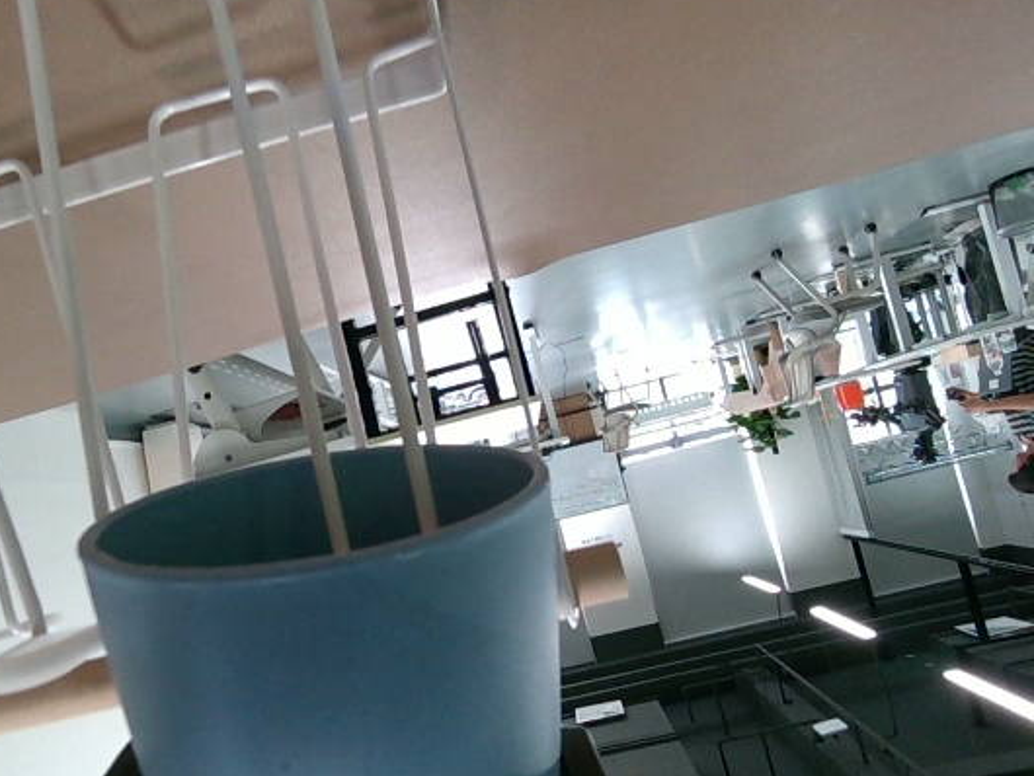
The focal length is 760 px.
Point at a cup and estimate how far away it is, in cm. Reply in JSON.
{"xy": [342, 706], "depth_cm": 9.4}
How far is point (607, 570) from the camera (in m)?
0.173
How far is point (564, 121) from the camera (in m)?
0.323
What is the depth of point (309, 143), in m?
0.289
